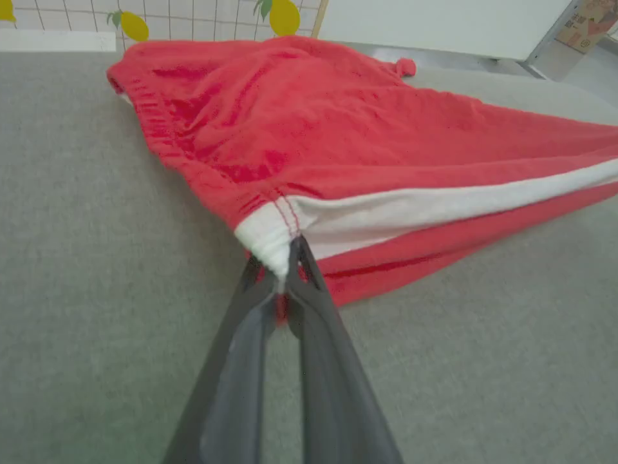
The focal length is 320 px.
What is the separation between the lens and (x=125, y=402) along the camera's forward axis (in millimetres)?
103

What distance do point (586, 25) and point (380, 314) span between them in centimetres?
307.8

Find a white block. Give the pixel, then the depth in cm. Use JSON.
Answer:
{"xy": [51, 40], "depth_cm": 52.1}

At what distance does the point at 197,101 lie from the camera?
17.5 cm

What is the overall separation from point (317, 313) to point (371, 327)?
0.083 m

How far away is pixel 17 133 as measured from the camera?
14.6 cm

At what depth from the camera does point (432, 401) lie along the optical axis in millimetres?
142

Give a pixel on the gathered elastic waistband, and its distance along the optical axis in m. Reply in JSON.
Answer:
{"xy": [166, 129], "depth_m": 0.159}

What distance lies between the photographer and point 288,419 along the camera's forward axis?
0.388 feet

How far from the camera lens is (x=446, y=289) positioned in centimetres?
17.7

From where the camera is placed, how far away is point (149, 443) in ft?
0.328

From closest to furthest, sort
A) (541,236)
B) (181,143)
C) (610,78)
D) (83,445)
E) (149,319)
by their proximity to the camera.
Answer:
(83,445), (149,319), (181,143), (541,236), (610,78)

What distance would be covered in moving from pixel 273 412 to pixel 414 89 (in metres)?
0.259

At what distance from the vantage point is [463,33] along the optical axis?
1175 mm

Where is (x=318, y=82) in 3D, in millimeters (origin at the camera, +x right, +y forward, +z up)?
(7, 235, 113)

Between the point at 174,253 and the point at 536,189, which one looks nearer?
the point at 174,253

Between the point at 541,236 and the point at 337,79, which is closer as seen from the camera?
the point at 541,236

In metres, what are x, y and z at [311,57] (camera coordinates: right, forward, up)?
(0.002, 0.252, 0.143)
